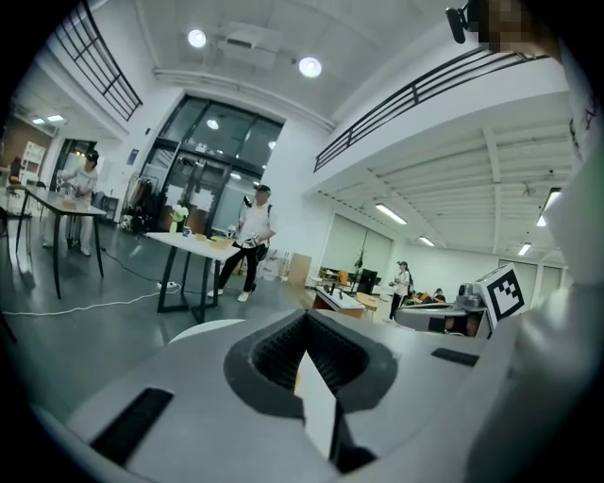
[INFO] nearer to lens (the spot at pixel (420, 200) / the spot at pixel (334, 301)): spot at pixel (334, 301)
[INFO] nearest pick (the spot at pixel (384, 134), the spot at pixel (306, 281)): spot at pixel (384, 134)
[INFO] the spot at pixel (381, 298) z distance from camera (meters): 5.03
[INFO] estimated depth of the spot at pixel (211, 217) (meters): 3.27
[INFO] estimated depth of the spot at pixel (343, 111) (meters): 3.17
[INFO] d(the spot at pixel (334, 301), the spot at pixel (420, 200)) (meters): 2.84
